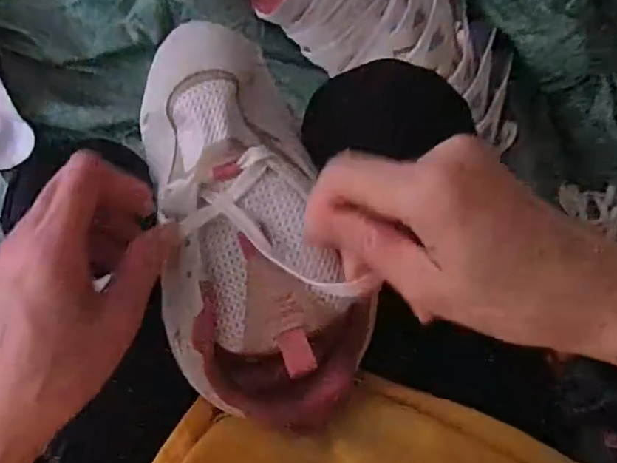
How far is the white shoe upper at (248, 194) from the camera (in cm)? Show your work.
Opposite edges: (159, 47), (328, 416)
Real span ≈ 24.7 cm
Span in the image = √((328 − 159)² + (416 − 47)²) = 406 px
Focal length ≈ 570 px
Distance from the camera = focal length × real span / span in the image = 570 × 24.7 / 406 = 34.7 cm
